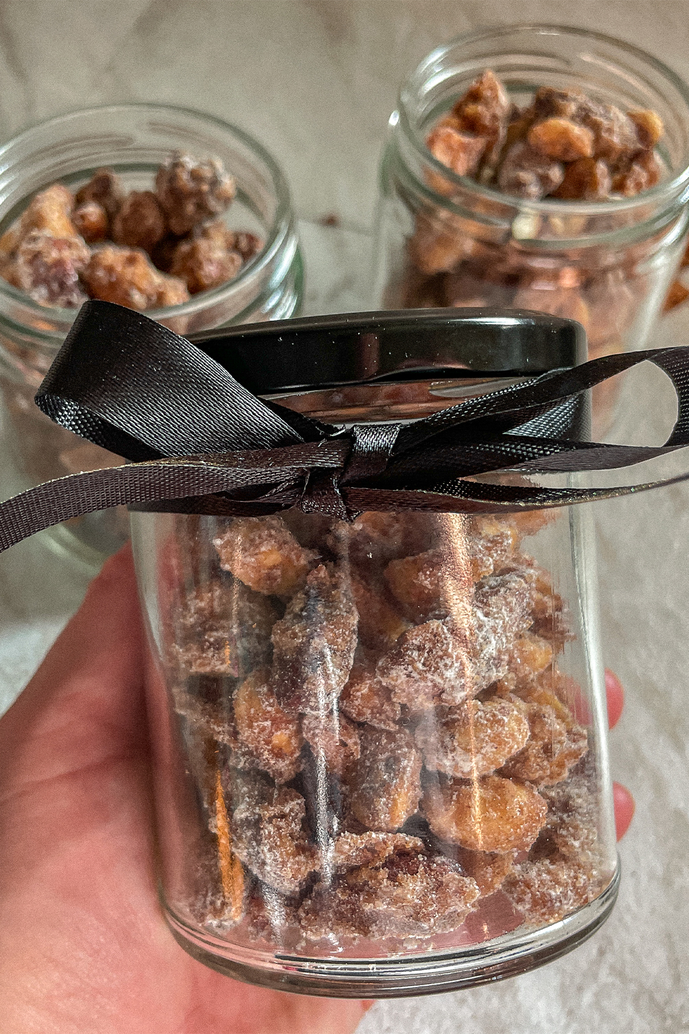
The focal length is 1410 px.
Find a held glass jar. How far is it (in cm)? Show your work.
Pixel: (379, 699)
Edge pixels: (374, 994), (384, 316)
Apparent size = sqrt((384 - 374)^2 + (994 - 316)^2) = 678 px
Real size ≈ 10.4 cm
Depth = focal length * real size / apparent size = 1410 * 10.4 / 678 = 21.6 cm
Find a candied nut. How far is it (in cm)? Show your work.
Pixel: (390, 899)
Edge pixels: (300, 916), (475, 885)
Apparent size = sqrt((475 - 300)^2 + (916 - 885)^2) = 178 px
Real size ≈ 2.7 cm
Depth = focal length * real size / apparent size = 1410 * 2.7 / 178 = 21.4 cm
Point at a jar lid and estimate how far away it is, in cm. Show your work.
Pixel: (394, 348)
Edge pixels: (189, 339), (583, 339)
Apparent size = 583 - 189 = 394 px
Real size ≈ 5.8 cm
Depth = focal length * real size / apparent size = 1410 * 5.8 / 394 = 20.8 cm
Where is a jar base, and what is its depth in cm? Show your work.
Pixel: (399, 968)
Edge pixels: (191, 956), (606, 918)
Apparent size = sqrt((606 - 191)^2 + (956 - 918)^2) = 417 px
Real size ≈ 6.6 cm
Depth = focal length * real size / apparent size = 1410 * 6.6 / 417 = 22.3 cm
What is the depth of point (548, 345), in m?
0.219
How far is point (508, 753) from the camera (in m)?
0.213
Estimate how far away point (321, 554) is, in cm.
21.6
